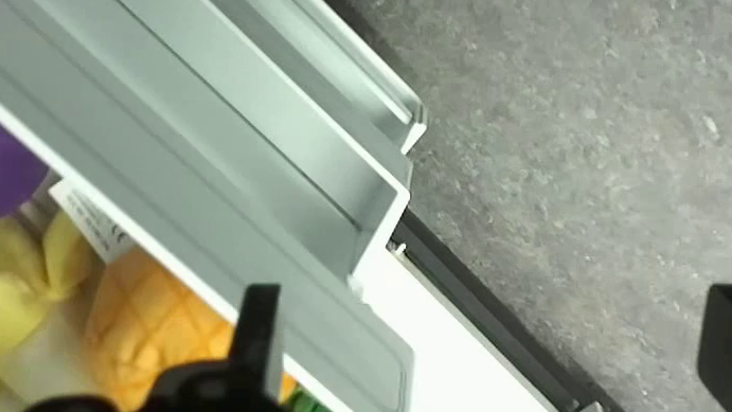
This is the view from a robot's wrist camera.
Question: Next, the distance between the spot at [109, 89] and the spot at [708, 123]. (in centimetres) Number only.
Answer: 103.1

Question: Estimate depth: the spot at [706, 246]. (in centimetres) Number only.
Answer: 122.4

Question: depth of the spot at [656, 84]
(in centimetres) Number only.
Answer: 116.0

Question: How distant is the spot at [706, 246] from the spot at [670, 212] (centimetres)? Number only.
Answer: 7.9

Question: depth of the spot at [427, 355]
(in centimetres) Number only.
Answer: 116.4

Question: Tell me the depth offset from the spot at [109, 89] to the spot at [670, 212]. (in centimetres) Number only.
Answer: 87.0

